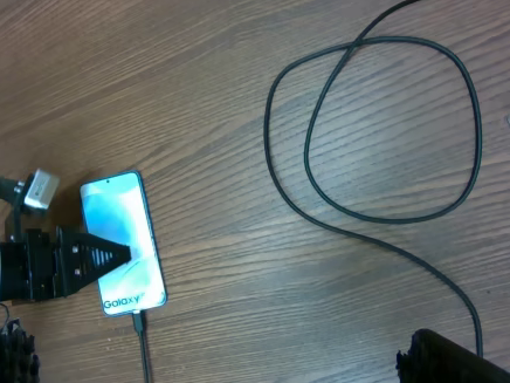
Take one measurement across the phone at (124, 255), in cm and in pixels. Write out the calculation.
Real size ≈ 15.9 cm
Edges: (108, 178), (136, 311)
Size in the image = √((136 - 108)² + (311 - 178)²) = 136 px
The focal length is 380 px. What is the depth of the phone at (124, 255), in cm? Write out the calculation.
Depth = focal length · real size / size in the image = 380 · 15.9 / 136 = 44.4 cm
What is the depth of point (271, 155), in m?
0.408
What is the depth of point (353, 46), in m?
0.381
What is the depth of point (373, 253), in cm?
38.0
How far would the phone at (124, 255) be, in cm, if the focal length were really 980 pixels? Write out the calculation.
Depth = focal length · real size / size in the image = 980 · 15.9 / 136 = 114.6 cm
